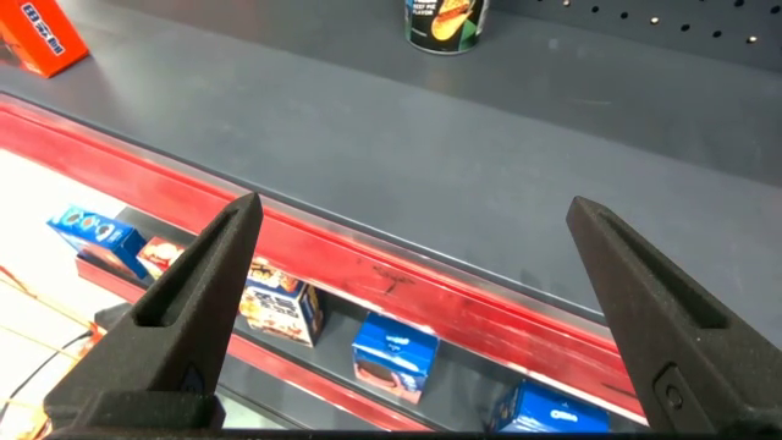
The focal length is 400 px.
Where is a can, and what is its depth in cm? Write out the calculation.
Location: (444, 22)
Edge pixels: (406, 26), (482, 26)
Size in the image = 482 - 406 = 76 px
True size ≈ 6.1 cm
Distance = focal length * true size / size in the image = 400 * 6.1 / 76 = 32.1 cm
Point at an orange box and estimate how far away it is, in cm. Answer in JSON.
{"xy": [42, 44], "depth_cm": 29.4}
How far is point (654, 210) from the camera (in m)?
0.229
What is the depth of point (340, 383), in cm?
53.9
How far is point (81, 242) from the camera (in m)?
0.604
